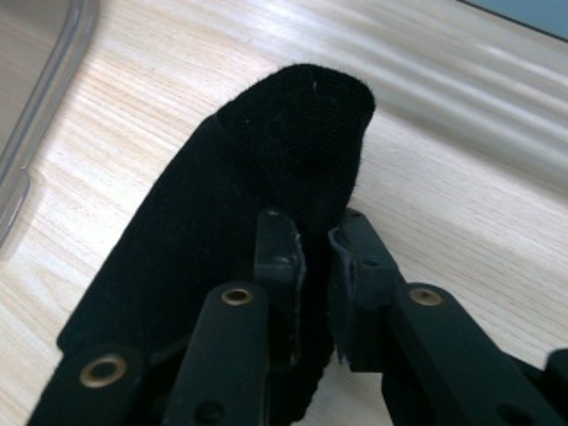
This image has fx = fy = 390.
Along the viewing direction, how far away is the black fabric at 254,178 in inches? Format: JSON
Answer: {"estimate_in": 4.2}
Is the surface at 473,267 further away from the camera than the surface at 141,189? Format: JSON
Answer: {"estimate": false}
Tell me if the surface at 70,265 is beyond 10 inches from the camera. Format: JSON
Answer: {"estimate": false}
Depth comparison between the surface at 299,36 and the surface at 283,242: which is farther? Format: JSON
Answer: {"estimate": "surface at 299,36"}
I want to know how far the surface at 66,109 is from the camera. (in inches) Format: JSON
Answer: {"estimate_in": 6.6}
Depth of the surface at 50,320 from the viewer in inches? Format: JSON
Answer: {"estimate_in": 6.2}
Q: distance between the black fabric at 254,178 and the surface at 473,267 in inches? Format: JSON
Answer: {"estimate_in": 3.0}
